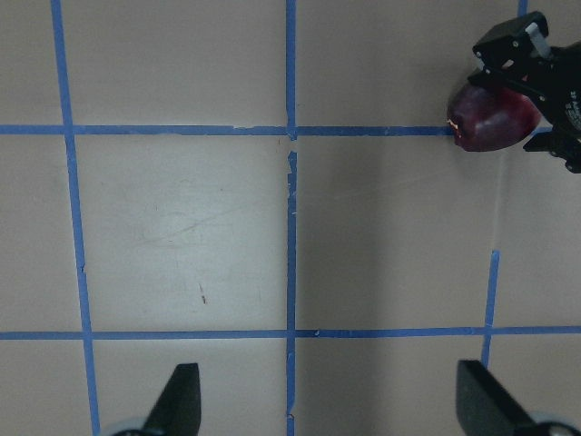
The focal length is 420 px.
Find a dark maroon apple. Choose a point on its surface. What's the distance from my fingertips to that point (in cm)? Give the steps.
Where the fingertips would meet: pixel (325, 370), depth ≈ 16.0 cm
Dark maroon apple: pixel (493, 117), depth ≈ 40.6 cm
Ahead = object depth - fingertip depth = 40.6 - 16.0 = 24.6 cm
Right of the fingertips ≈ 18.1 cm
Down from the fingertips ≈ -15.6 cm
Total distance = √(ahead² + right² + down²) = √(24.6² + 18.1² + (-15.6)²) = 34.3 cm
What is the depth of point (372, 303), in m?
0.50
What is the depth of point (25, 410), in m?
0.51
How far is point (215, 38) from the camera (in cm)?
43.4
